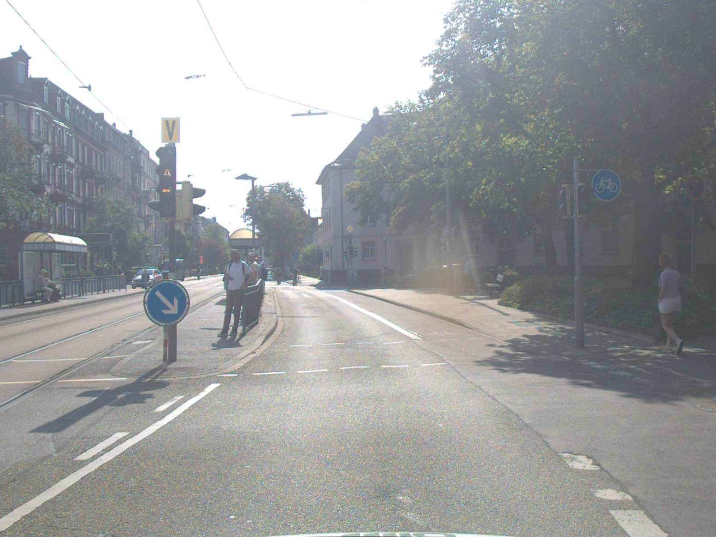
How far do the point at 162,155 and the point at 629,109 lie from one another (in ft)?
36.3

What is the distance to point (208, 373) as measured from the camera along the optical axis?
1046 cm

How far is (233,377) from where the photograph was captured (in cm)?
1029

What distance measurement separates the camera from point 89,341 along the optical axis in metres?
15.5

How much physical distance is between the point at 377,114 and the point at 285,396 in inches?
2527

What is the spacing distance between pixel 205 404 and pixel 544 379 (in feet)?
14.8

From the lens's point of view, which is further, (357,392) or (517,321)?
(517,321)

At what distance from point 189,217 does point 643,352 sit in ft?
26.6

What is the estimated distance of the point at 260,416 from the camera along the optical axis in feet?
24.7

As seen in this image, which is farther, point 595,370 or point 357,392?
point 595,370

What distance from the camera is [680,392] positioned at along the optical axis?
867 centimetres

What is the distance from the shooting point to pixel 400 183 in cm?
5640

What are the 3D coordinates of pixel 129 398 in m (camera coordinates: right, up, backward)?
(-2.71, -1.47, -8.56)

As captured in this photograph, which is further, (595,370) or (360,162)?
(360,162)

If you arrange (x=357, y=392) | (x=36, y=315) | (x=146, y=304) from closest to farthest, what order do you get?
(x=357, y=392), (x=146, y=304), (x=36, y=315)

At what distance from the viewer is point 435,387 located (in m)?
9.28

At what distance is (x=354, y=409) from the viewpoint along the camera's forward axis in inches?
304

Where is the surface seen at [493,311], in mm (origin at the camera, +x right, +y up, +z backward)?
(4156, -1258, -22100)

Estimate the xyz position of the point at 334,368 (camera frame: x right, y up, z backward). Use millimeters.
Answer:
(-356, -1447, -11039)

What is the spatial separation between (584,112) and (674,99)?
2.16m

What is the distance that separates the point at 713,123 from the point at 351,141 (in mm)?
51130

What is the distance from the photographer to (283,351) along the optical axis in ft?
43.7

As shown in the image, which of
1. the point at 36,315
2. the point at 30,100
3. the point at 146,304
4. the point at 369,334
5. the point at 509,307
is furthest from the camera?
the point at 30,100
